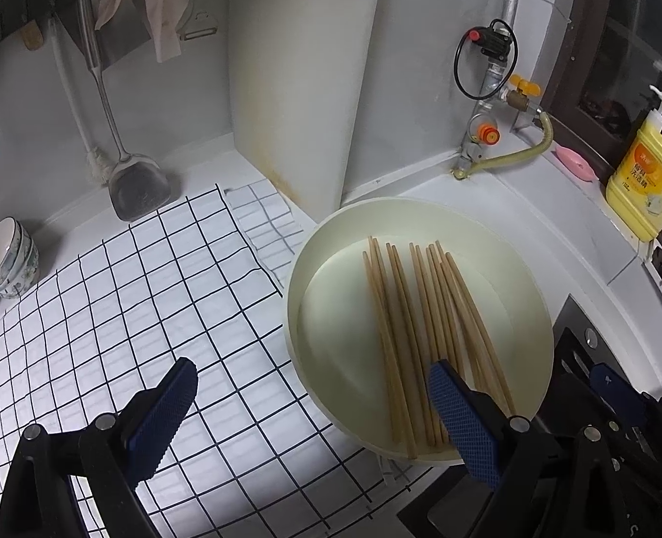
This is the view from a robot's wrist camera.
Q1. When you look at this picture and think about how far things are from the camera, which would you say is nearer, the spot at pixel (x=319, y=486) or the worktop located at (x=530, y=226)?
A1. Should be the spot at pixel (x=319, y=486).

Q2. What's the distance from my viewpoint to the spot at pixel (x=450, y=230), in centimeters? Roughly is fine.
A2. It's 36 cm away.

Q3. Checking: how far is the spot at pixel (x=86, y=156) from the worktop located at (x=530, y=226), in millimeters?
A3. I get 773 mm.

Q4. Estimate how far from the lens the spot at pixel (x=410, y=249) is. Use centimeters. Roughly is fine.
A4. The camera is 37 cm from the spot at pixel (x=410, y=249).

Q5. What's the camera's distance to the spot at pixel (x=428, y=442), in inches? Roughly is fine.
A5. Its depth is about 9 in.

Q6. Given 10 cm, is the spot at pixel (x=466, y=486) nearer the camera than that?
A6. No.

